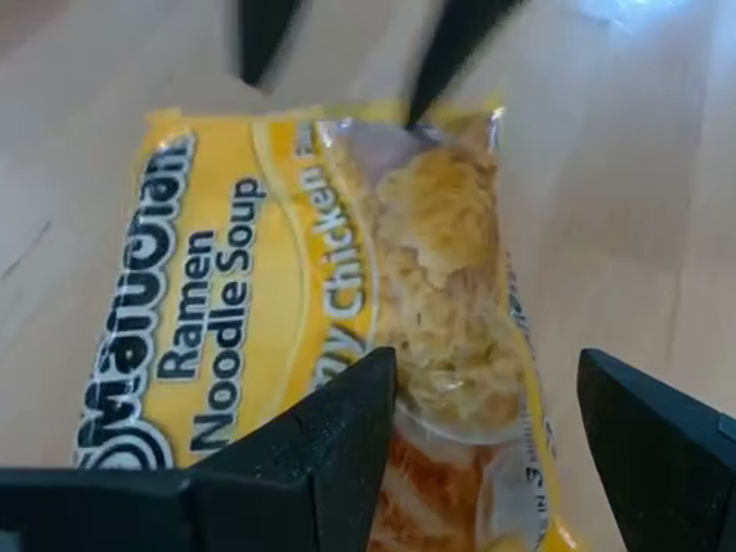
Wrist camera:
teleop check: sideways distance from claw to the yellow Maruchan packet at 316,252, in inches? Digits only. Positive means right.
-1.7
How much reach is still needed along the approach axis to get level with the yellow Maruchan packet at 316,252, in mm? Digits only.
33
